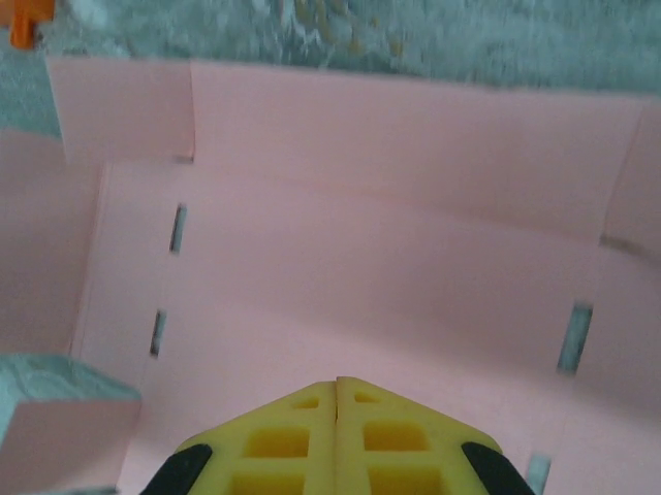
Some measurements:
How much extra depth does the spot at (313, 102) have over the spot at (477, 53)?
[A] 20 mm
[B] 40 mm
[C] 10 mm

[A] 20 mm

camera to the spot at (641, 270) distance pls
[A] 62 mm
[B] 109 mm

[B] 109 mm

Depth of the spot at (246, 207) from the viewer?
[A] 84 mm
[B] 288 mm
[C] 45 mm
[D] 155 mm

[D] 155 mm

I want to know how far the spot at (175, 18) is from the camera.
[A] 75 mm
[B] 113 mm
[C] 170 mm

[C] 170 mm

